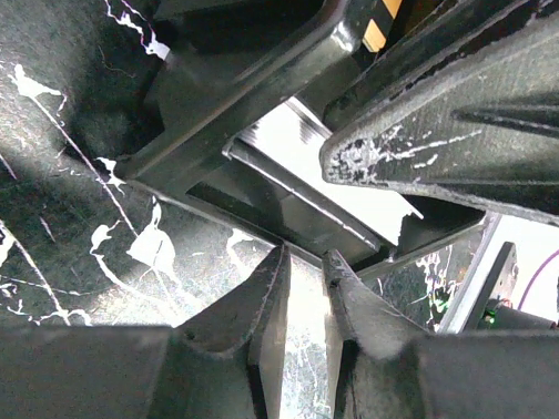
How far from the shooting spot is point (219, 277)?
0.176 m

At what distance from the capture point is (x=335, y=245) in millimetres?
161

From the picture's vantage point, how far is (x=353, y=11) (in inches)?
3.23

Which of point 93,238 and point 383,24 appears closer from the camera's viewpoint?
point 93,238

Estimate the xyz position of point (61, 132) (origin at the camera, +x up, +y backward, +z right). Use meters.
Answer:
(0.022, -0.124, -0.061)

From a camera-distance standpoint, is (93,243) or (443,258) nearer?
(93,243)

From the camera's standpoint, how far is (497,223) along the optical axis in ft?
1.402

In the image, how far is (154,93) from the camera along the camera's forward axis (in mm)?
133

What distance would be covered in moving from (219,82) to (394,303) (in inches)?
9.09

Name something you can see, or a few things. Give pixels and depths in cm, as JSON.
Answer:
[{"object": "black tray", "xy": [286, 52], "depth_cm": 8.6}]

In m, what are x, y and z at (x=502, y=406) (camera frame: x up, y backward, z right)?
(-0.014, -0.030, 0.016)

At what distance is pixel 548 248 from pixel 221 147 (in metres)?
0.523

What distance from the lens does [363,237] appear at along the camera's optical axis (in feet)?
0.527

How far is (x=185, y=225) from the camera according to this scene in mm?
160

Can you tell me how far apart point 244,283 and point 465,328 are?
346 millimetres

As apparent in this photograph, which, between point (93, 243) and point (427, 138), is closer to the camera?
point (427, 138)

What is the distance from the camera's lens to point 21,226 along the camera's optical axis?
12.2 cm

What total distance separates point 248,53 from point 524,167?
71 millimetres
